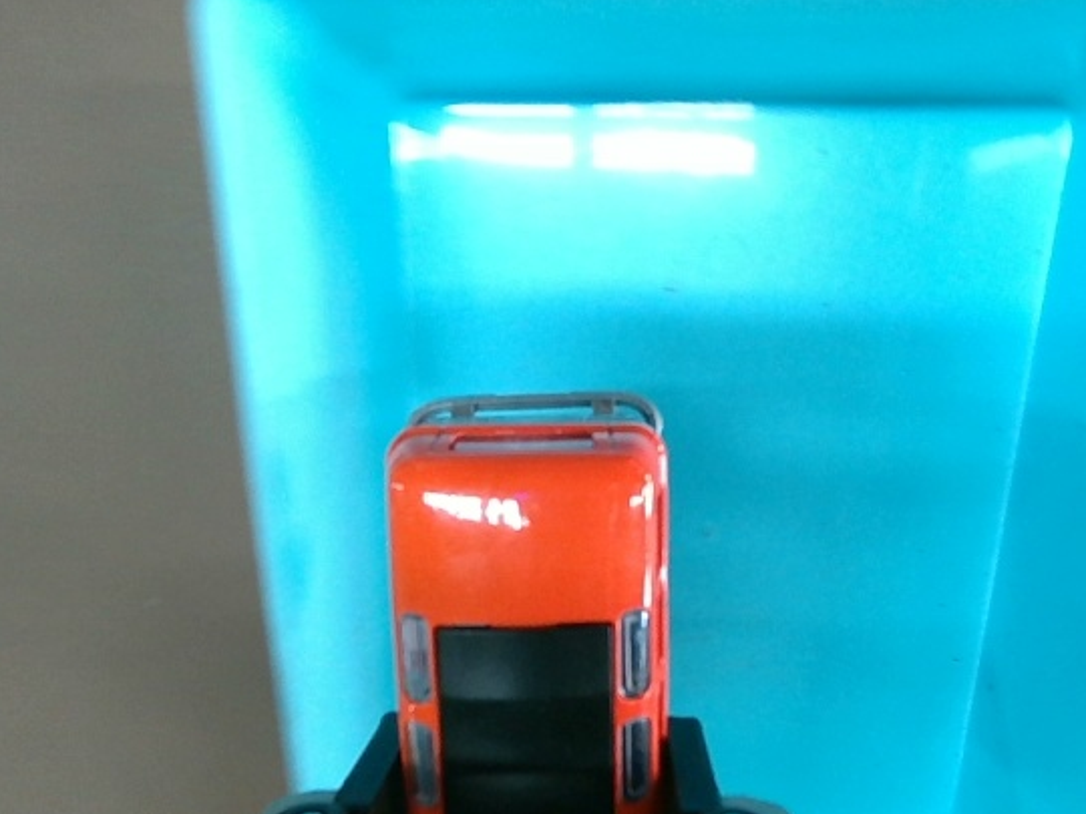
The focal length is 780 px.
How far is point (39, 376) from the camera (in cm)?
28.5
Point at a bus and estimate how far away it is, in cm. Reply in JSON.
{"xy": [527, 593], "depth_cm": 12.4}
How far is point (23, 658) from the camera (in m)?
0.32
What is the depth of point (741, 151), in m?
0.25
